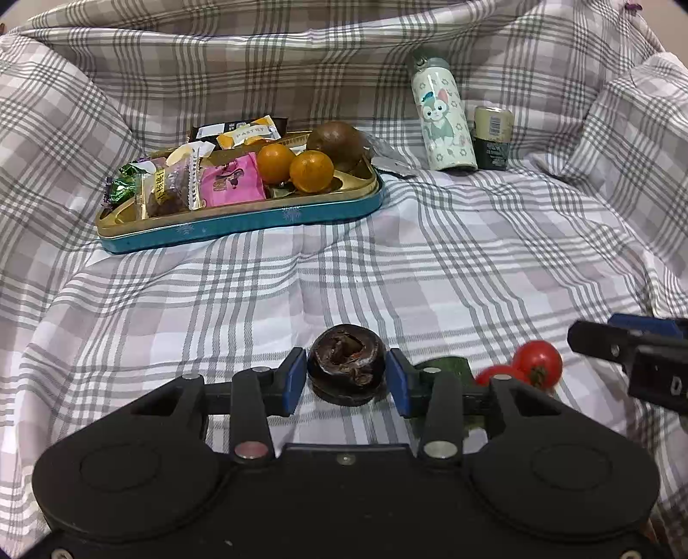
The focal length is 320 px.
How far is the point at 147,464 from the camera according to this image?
0.048 meters

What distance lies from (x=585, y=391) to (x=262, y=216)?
29.0 cm

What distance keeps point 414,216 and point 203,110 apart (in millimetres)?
343

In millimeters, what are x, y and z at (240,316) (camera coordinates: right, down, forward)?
(-73, 25, 211)

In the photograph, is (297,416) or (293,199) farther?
(293,199)

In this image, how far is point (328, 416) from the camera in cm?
16.2

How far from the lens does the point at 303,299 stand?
0.716ft

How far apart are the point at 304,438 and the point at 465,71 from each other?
507 mm

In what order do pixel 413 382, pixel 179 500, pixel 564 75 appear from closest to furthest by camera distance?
pixel 179 500
pixel 413 382
pixel 564 75

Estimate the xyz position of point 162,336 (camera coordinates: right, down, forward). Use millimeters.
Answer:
(-127, 39, 194)

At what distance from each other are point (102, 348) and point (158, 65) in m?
0.369

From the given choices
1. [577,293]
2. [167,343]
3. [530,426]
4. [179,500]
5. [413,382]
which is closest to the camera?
[179,500]

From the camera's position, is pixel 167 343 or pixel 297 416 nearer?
pixel 297 416

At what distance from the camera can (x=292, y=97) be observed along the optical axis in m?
0.412

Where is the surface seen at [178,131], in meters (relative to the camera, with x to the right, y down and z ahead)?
(-0.246, -0.218, 0.388)

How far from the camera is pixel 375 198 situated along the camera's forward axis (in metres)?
0.291

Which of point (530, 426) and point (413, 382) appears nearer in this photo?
point (530, 426)

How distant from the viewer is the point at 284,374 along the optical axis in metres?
0.113

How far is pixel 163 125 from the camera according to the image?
1.231ft

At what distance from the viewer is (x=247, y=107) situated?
403mm

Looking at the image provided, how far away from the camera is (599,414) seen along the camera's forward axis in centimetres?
14.8

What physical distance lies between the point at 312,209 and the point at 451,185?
0.554 ft

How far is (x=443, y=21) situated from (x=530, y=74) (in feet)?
0.511
